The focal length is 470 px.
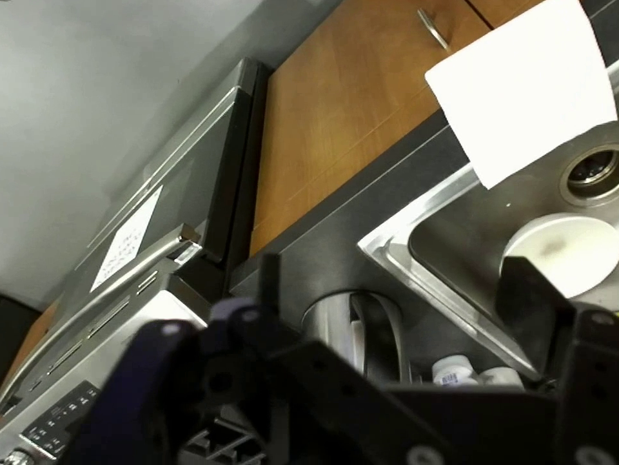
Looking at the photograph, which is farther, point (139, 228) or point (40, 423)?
point (139, 228)

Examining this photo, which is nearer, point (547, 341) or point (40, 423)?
point (547, 341)

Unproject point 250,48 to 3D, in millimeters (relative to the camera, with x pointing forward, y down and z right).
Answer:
(1247, -486, -156)

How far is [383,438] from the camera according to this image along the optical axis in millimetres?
72

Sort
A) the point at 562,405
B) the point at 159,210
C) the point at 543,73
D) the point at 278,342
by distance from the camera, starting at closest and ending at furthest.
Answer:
the point at 562,405
the point at 278,342
the point at 543,73
the point at 159,210

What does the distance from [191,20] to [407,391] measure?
1280 millimetres

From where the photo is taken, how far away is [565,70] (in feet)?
1.470

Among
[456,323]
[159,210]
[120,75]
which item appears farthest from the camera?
[120,75]

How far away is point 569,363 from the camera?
9.6cm

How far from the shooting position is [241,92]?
1081mm

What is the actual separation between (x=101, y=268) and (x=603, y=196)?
1003 mm

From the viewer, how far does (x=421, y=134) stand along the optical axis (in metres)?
0.519

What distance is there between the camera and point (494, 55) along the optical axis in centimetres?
45.0

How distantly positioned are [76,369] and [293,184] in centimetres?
42.9

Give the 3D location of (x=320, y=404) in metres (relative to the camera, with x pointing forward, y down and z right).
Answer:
(0.083, 0.030, 0.002)

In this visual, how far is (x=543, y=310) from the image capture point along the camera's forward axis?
136 millimetres

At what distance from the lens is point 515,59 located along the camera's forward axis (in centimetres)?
44.8

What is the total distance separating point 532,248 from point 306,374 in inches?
28.56

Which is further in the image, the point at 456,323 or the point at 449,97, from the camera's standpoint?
the point at 456,323

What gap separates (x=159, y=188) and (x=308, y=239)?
632 millimetres

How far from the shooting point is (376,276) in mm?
646

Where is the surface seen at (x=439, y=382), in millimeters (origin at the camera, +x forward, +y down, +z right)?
(761, 240, 209)

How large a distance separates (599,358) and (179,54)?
1.324 meters
